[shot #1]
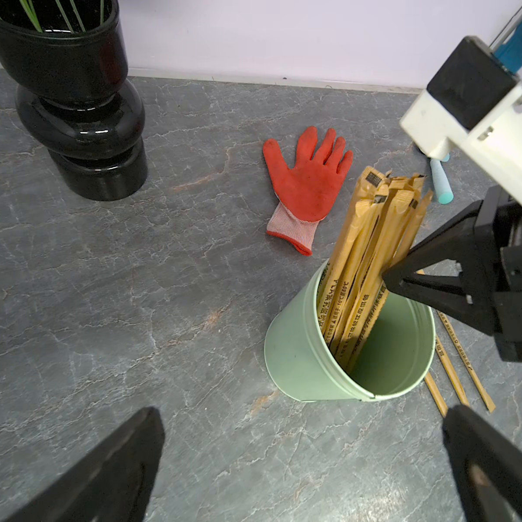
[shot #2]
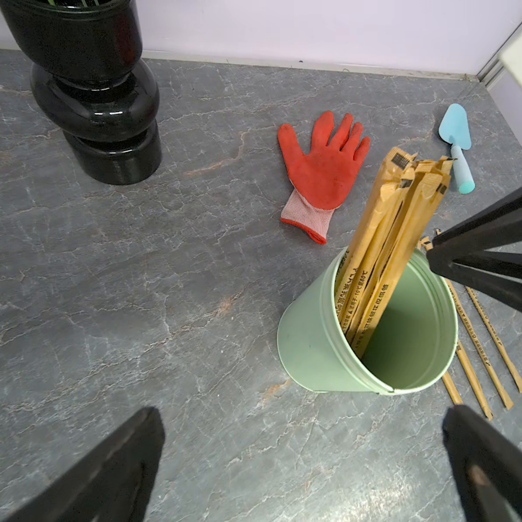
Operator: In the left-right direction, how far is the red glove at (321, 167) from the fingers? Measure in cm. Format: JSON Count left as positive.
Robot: {"left_cm": -3.6}
